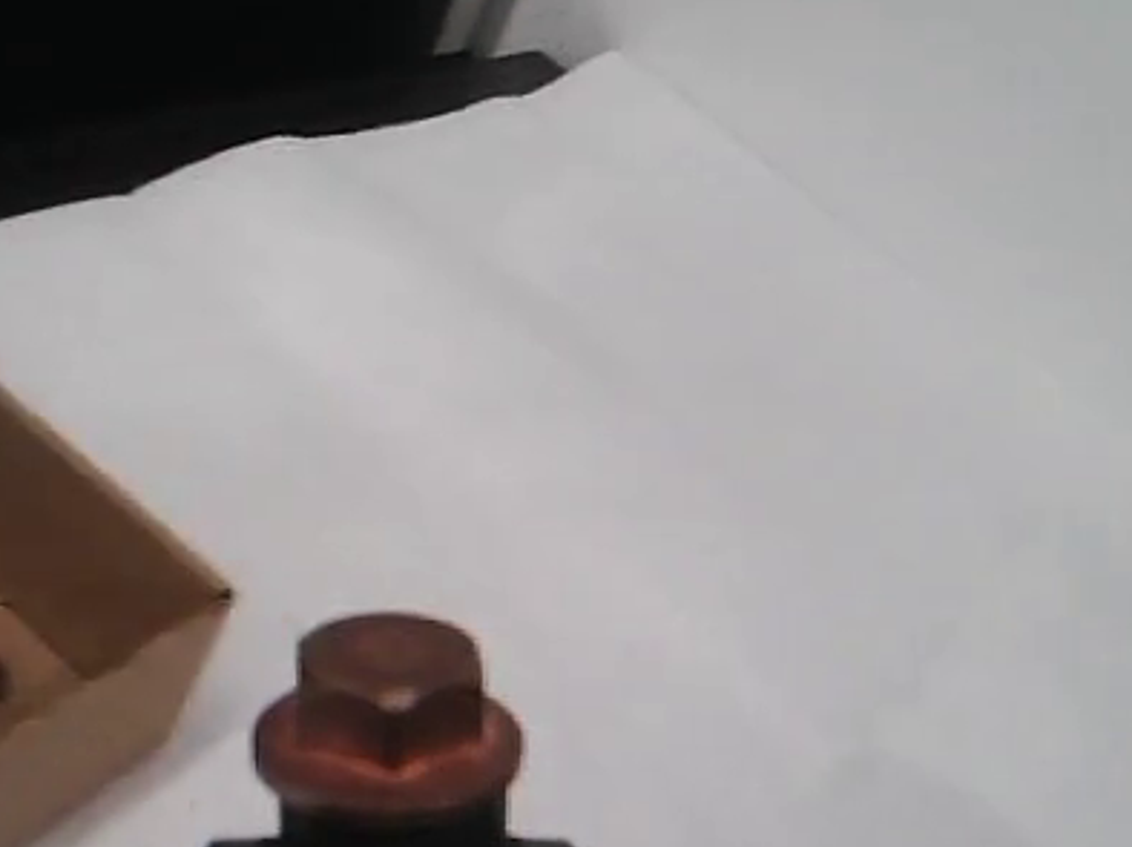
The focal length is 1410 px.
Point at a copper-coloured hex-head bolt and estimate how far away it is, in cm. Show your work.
Position in the image: (389, 730)
Opposite edges: (262, 717), (509, 717)
Span in pixels = 509 − 262 = 247 px
Actual span ≈ 1.9 cm
Depth = focal length × actual span / span in pixels = 1410 × 1.9 / 247 = 10.8 cm
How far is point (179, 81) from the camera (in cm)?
54.0
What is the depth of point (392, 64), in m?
0.636
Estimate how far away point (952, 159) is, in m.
0.679
